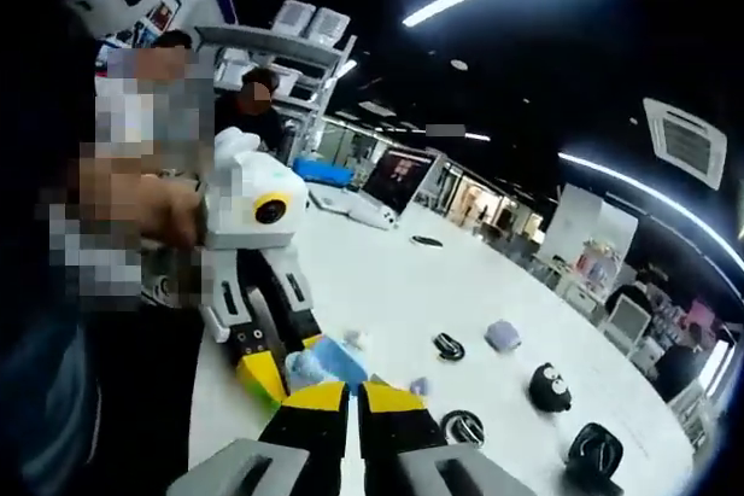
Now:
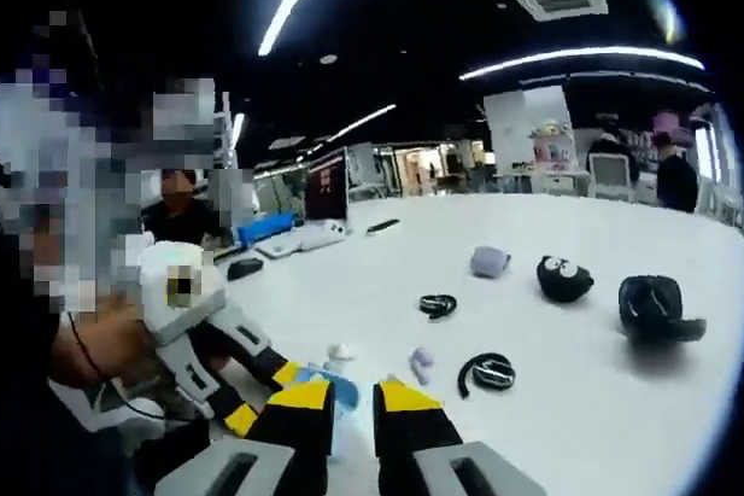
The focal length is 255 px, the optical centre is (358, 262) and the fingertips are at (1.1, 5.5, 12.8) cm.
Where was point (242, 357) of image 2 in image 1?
[278, 303]
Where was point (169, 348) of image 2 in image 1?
[213, 254]
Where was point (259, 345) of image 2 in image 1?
[302, 304]
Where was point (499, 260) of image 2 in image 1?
[511, 340]
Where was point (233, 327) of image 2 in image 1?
[283, 271]
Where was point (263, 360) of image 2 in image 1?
[300, 319]
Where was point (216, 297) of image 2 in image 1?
[284, 237]
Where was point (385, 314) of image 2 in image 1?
[405, 327]
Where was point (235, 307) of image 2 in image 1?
[293, 253]
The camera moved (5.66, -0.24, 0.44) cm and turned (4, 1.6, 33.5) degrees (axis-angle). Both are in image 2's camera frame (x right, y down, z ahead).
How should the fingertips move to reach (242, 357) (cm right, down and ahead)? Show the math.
In image 1: (278, 303)
Lens distortion: too large to triangulate
Estimated depth ≈ 17.7 cm
Right of the camera ≈ -9.1 cm
Down from the camera ≈ 7.6 cm
Offset = (right, down, depth) - fingertips = (-9.1, 7.6, 17.7) - (1.1, 5.5, 12.8) = (-10.2, 2.1, 4.9) cm
Is that point where the fingertips would close? no
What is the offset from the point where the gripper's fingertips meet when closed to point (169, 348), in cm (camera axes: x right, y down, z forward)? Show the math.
In image 1: (213, 254)
Lens distortion: too large to triangulate
Estimated depth ≈ 14.9 cm
Right of the camera ≈ -14.6 cm
Down from the camera ≈ 6.7 cm
Offset = (right, down, depth) - fingertips = (-14.6, 6.7, 14.9) - (1.1, 5.5, 12.8) = (-15.7, 1.2, 2.1) cm
Is that point where the fingertips would close? no
